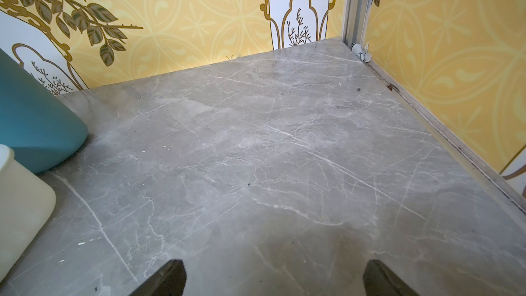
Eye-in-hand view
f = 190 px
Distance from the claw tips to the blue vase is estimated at 30.0 centimetres.
